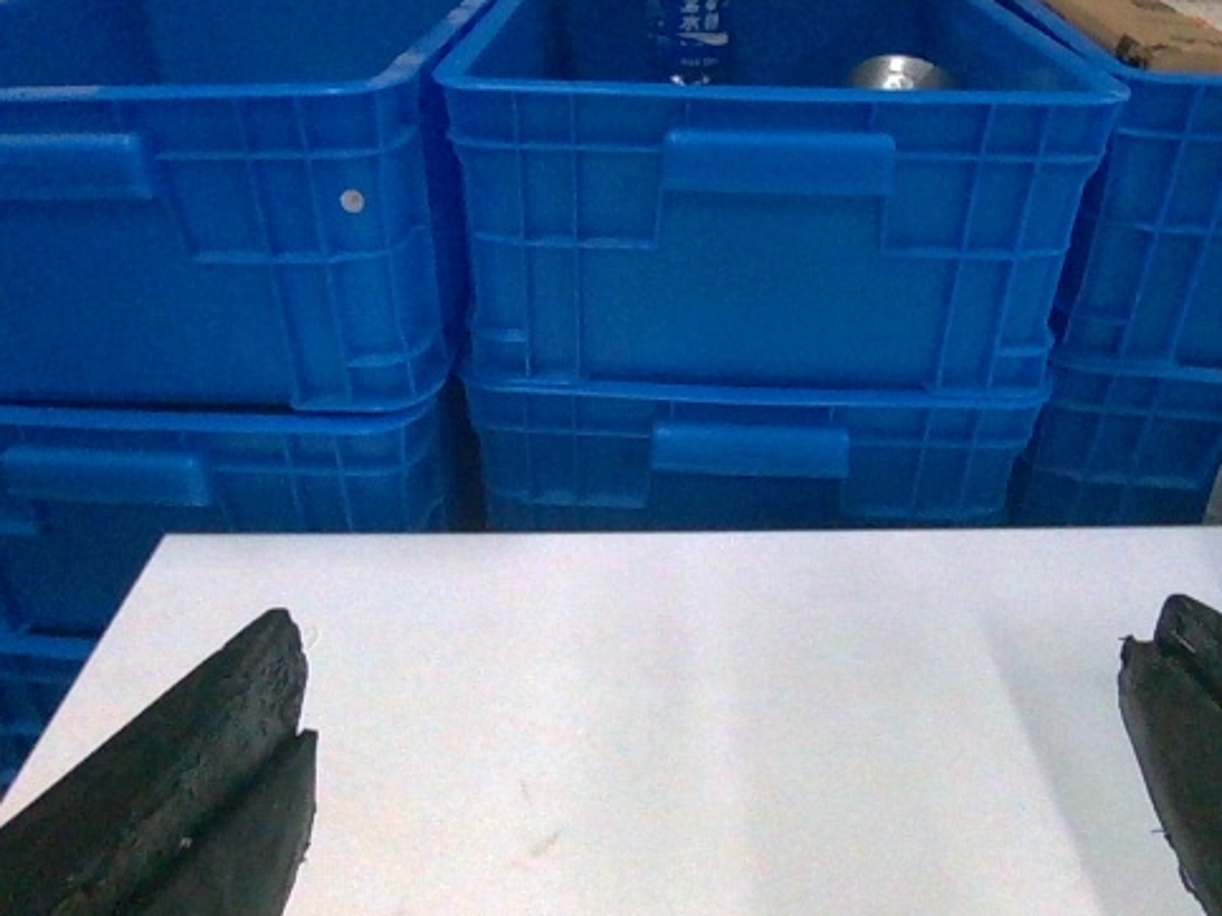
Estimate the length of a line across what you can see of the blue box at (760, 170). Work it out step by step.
Physical size ≈ 29.2 cm
Opposite edges: (464, 170), (1091, 170)
Size in pixels = 1091 - 464 = 627 px
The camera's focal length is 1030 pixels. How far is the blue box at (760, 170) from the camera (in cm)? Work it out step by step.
Distance = focal length * physical size / size in pixels = 1030 * 29.2 / 627 = 48.0 cm
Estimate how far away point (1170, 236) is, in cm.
52.6
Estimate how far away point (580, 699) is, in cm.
42.6
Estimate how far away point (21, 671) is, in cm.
58.9
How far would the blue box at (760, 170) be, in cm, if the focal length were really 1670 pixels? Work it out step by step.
Distance = focal length * physical size / size in pixels = 1670 * 29.2 / 627 = 77.8 cm
